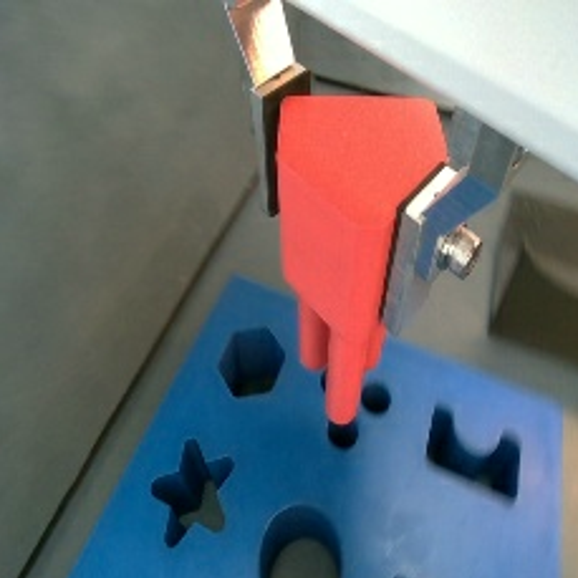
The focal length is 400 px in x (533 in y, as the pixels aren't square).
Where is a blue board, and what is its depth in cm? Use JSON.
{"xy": [440, 506], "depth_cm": 21.4}
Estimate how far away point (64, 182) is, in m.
0.252
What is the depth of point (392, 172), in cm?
12.2
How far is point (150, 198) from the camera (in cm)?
31.4
